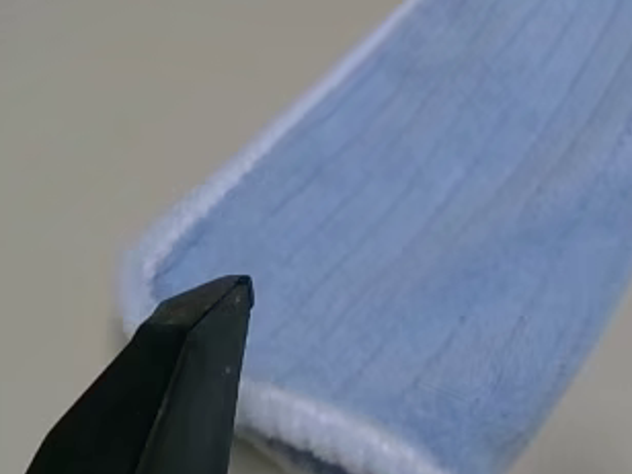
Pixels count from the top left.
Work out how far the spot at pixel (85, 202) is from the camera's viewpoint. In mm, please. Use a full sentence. The z-distance from the camera to the spot at pixel (85, 202) is 220 millimeters.
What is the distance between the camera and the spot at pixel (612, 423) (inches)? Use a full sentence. The camera is separated from the spot at pixel (612, 423) by 6.6 inches.
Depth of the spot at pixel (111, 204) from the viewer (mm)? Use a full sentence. The camera is separated from the spot at pixel (111, 204) by 218 millimeters.
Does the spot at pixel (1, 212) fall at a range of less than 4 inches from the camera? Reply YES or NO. NO
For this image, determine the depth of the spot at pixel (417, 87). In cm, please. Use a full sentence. The distance between the lens and the spot at pixel (417, 87) is 23.6 centimeters.
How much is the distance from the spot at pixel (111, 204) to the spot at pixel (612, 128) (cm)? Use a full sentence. A string stretched from the spot at pixel (111, 204) to the spot at pixel (612, 128) would measure 13.9 centimeters.
